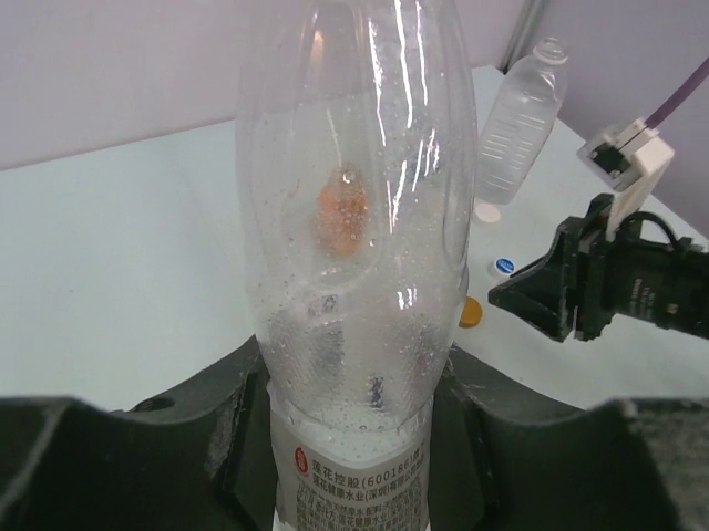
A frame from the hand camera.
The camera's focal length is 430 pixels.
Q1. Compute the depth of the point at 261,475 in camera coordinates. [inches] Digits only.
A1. 3.8

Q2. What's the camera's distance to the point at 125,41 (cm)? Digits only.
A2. 55.3

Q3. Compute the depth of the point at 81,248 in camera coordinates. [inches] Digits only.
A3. 20.9

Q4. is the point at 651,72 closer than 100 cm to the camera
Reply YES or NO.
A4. YES

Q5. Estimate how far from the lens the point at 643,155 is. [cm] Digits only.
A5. 27.3

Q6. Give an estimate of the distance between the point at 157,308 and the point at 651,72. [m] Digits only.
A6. 0.845

